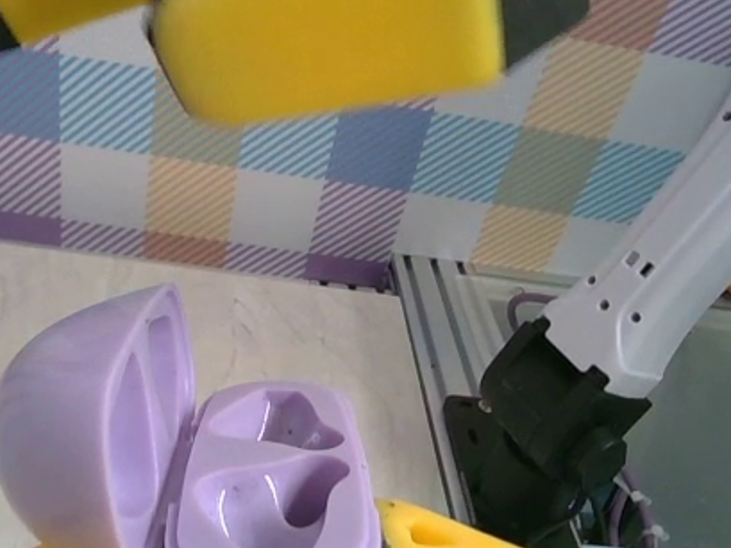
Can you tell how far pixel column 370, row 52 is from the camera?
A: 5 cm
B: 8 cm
B
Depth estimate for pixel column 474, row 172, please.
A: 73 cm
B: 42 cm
A
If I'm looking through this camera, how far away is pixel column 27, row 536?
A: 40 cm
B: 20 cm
A
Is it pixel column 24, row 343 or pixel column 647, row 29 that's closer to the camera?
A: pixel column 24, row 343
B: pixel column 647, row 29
A
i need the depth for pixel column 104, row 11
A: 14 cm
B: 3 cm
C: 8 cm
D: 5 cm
A
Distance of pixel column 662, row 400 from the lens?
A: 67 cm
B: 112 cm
A
